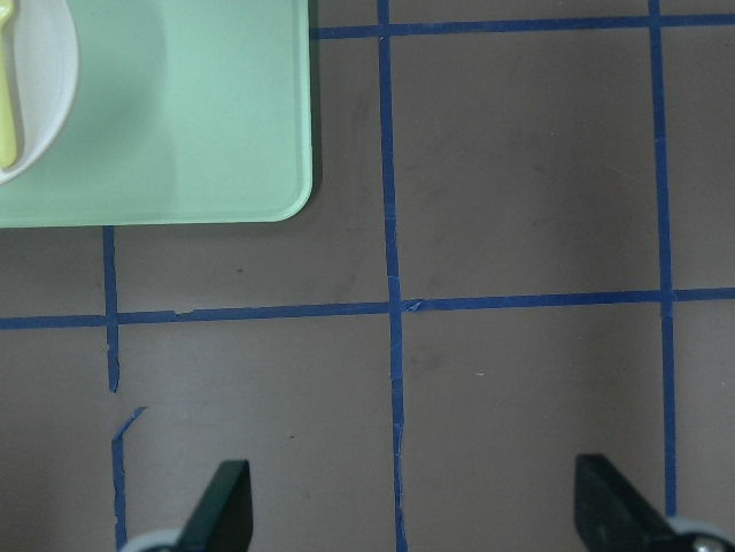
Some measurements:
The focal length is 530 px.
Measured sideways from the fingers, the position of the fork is 11.0 inches left.
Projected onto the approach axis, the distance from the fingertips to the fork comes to 9.5 inches.
